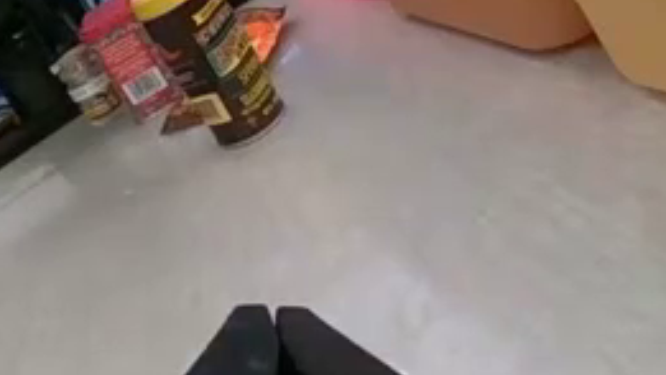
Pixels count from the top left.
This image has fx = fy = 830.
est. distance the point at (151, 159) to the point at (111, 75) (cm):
8.6
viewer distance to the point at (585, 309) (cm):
29.5
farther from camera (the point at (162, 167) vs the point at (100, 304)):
point at (162, 167)
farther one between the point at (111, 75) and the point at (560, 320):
point at (111, 75)
